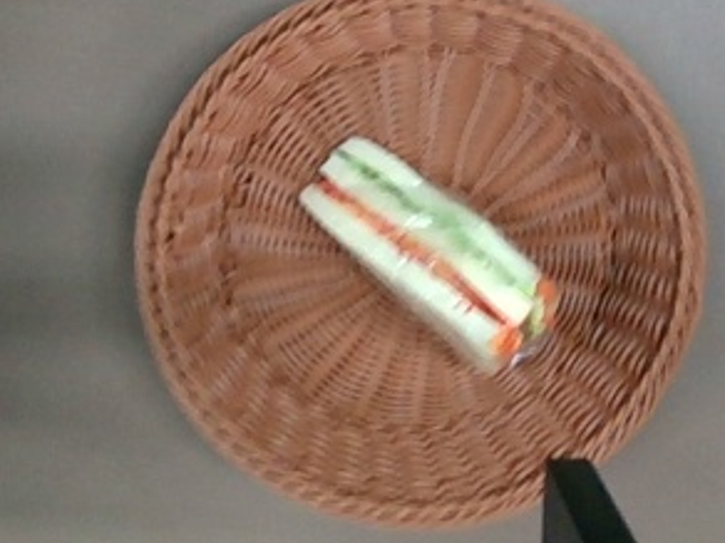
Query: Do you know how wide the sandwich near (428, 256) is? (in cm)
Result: 5.3 cm.
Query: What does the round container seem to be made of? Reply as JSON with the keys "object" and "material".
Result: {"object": "round container", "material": "woven wicker or a wicker-like material"}
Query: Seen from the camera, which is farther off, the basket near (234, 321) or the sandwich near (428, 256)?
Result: The basket.
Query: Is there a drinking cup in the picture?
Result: No, there is no drinking cup in the picture.
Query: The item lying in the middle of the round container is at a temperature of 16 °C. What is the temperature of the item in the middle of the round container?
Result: Its temperature is 16 °C.
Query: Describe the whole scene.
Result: A round brown woven basket sits on a plain grey surface, seen from above. A wrapped sandwich with white bread and green and red-orange fillings lies inside it. A dark object, probably part of the gripper, pokes in at the bottom edge on the right.
